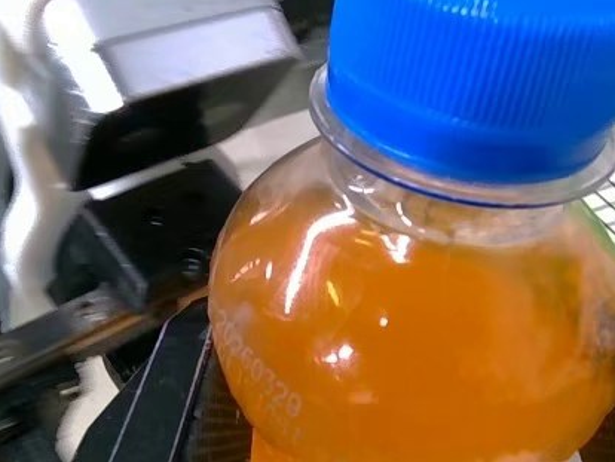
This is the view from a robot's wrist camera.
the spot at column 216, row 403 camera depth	2.7 inches.
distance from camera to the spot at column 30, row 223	5.1 inches.
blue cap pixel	column 492, row 48
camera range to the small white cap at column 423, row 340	No small white cap in view.
